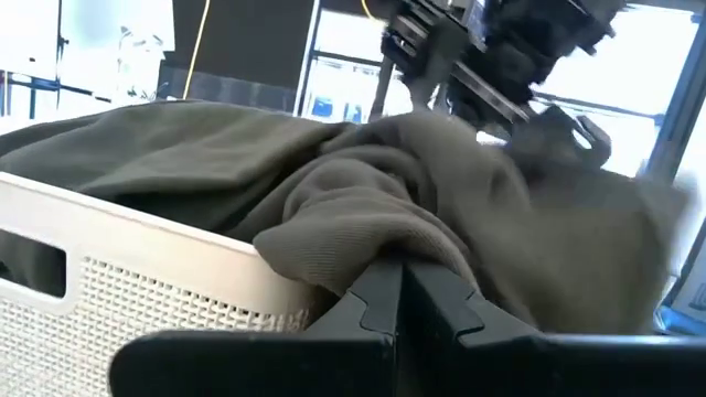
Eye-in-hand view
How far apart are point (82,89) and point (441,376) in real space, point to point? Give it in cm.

442.5 centimetres

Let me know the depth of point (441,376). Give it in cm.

6.3 centimetres

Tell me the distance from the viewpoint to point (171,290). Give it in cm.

13.1 centimetres

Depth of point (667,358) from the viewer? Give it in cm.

3.3 centimetres

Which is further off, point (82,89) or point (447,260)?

point (82,89)

